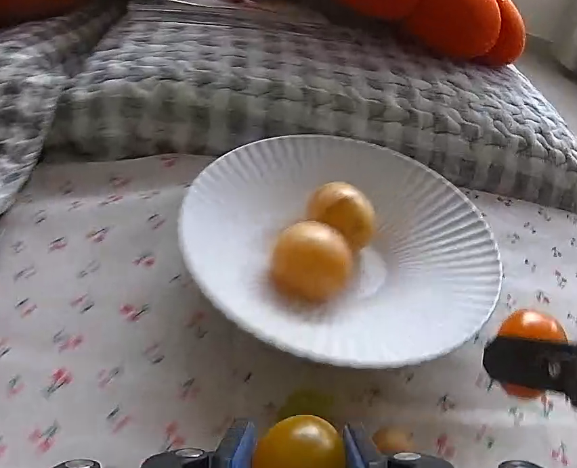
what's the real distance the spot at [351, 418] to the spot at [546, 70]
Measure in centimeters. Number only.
227.1
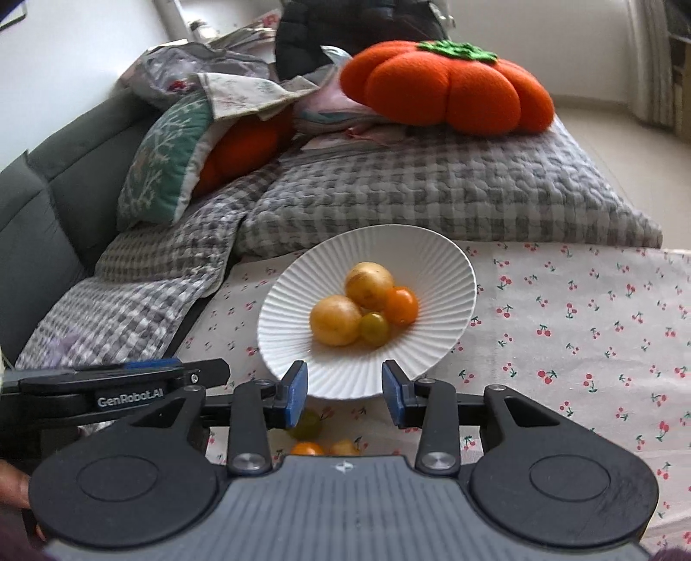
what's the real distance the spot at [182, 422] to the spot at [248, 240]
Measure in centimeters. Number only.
41.7
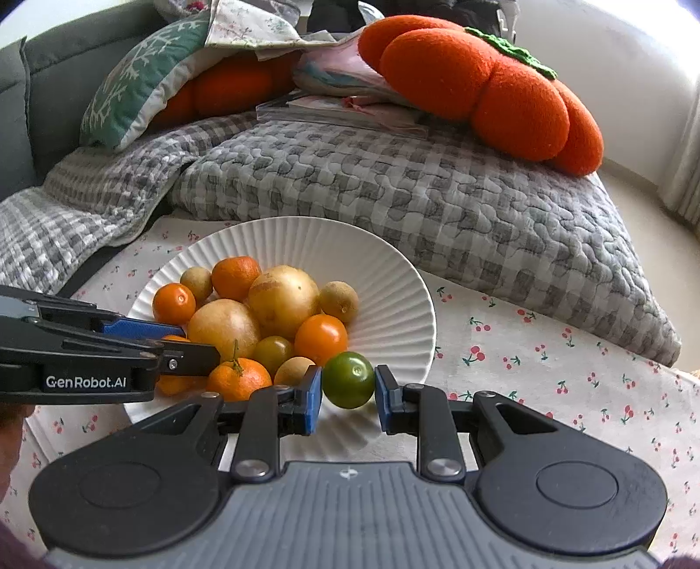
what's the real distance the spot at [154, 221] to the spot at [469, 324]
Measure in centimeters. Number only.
38.8
